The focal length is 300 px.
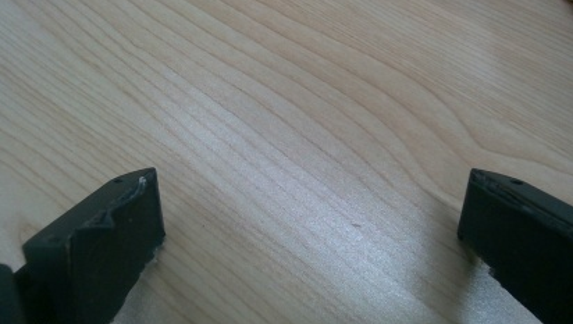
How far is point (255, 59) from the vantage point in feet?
0.43

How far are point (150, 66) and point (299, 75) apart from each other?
0.211ft

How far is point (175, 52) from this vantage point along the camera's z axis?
0.435 feet

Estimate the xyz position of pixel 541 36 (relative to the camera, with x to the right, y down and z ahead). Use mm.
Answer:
(115, -57, 137)

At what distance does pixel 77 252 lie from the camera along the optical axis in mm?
54

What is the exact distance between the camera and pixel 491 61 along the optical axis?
0.13 metres

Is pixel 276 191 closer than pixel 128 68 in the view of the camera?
Yes

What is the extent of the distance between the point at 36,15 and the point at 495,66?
0.695 ft

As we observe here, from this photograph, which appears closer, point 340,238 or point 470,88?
point 340,238

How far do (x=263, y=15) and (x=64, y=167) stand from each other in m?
0.10

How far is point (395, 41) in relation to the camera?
135mm

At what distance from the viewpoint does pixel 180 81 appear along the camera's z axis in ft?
0.41

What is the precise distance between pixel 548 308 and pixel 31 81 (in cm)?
18.5

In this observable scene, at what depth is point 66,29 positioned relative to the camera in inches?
5.46

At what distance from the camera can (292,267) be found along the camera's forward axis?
3.72 inches

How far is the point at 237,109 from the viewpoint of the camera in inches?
4.70

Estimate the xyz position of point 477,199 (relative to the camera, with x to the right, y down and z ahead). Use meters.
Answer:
(0.049, 0.010, 0.077)

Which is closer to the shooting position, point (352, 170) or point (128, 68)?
point (352, 170)

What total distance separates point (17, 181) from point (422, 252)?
14.2 centimetres

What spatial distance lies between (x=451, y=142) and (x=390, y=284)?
5.8cm

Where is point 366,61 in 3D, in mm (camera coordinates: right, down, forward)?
(34, -43, 130)
